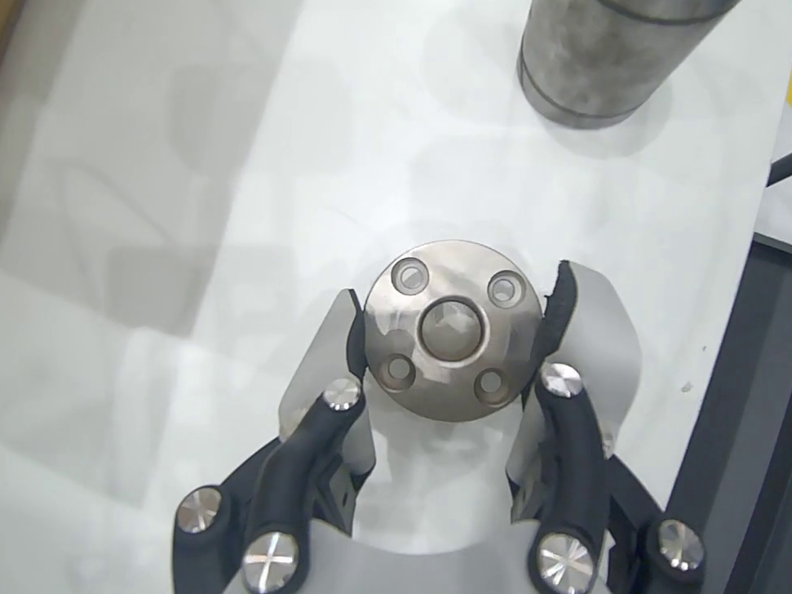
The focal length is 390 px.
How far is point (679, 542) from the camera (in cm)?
6.7
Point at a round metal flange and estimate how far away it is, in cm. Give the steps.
Pixel: (453, 317)
Edge pixels: (436, 420), (464, 241)
Size in the image = sqrt((464 - 436)^2 + (420 - 241)^2) = 181 px
Real size ≈ 5.3 cm
Depth = focal length * real size / size in the image = 390 * 5.3 / 181 = 11.4 cm
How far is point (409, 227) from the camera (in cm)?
14.7
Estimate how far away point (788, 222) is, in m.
0.758
